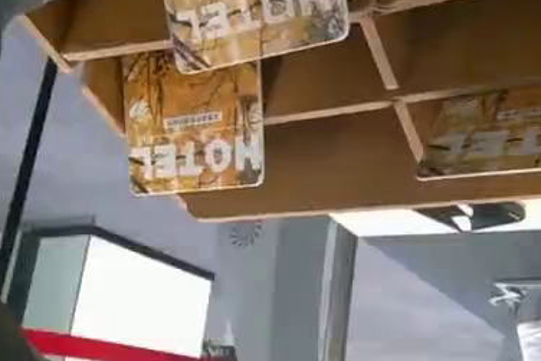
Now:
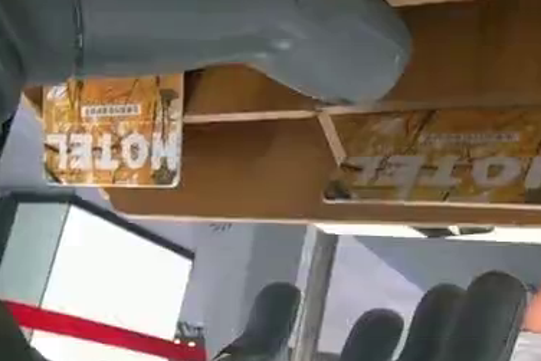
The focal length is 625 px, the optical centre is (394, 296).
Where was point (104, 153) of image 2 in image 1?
[188, 160]
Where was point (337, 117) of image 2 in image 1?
[413, 105]
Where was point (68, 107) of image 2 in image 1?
[150, 121]
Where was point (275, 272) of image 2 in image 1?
[298, 285]
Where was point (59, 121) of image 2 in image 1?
[143, 135]
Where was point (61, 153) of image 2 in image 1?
[146, 165]
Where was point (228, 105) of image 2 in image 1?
[305, 104]
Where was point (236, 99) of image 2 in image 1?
[313, 98]
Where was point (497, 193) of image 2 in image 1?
out of view
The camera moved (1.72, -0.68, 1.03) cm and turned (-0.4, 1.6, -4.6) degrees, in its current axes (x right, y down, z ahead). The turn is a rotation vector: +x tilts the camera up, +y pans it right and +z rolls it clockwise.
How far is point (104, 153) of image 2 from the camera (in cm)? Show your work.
In image 1: (188, 160)
Lens distortion: small
Corrected for the turn = (188, 160) rotated by (0.4, -1.6, 4.6) degrees = (180, 137)
Parallax in x = 180 − 104 = 76 px
Pixels from centre = 180 − 394 = -214 px
Depth = (focal length × move right − pixels from centre × move ahead) / parallax = (625 × 1.72 − (-214) × 1.03) / 76 = (1075 − (-220.42)) / 76 = 1295.42 / 76 = 17.0 cm
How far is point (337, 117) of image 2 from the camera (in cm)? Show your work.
In image 1: (413, 105)
Lens distortion: small
Corrected for the turn = (413, 105) rotated by (0.4, -1.6, 4.6) degrees = (411, 102)
Parallax in x = 411 − 337 = 74 px
Pixels from centre = 411 − 394 = 17 px
Depth = (focal length × move right − pixels from centre × move ahead) / parallax = (625 × 1.72 − 17 × 1.03) / 74 = (1075 − 17.51) / 74 = 1057.49 / 74 = 14.3 cm
